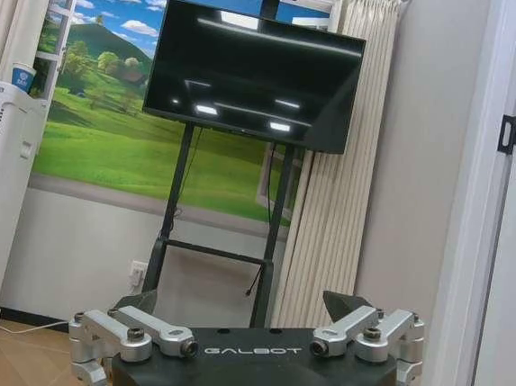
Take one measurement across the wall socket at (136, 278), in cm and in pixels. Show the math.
Physical span ≈ 13.3 cm
Edge pixels: (134, 288), (140, 262)
Apparent span = sqrt((140 - 134)^2 + (288 - 262)^2) = 27 px
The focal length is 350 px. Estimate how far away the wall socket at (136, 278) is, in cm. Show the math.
Depth = focal length * physical span / apparent span = 350 * 13.3 / 27 = 172.4 cm
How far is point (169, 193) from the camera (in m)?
1.811
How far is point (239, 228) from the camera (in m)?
1.824
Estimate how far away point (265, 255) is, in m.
1.703
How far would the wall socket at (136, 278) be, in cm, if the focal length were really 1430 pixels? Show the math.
Depth = focal length * physical span / apparent span = 1430 * 13.3 / 27 = 704.4 cm
